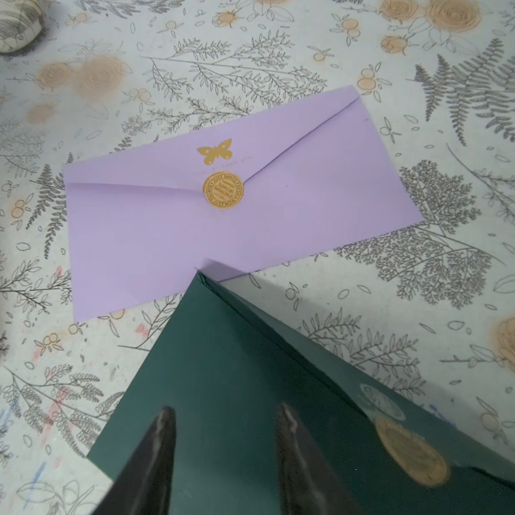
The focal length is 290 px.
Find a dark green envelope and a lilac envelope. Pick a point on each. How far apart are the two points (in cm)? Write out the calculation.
Dark green envelope: pixel (241, 379), depth: about 15.6 cm
Lilac envelope: pixel (218, 231), depth: about 18.6 cm
Offset across the image: about 7.8 cm
Depth offset = 18.6 - 15.6 = 3.0 cm
Total distance = sqrt(offset across the image^2 + depth offset^2) = sqrt(7.8^2 + 3.0^2) = 8.4 cm
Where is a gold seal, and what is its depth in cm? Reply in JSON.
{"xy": [411, 455], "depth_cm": 9.8}
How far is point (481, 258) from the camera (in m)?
0.167
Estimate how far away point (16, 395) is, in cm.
16.5
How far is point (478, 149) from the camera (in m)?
0.190
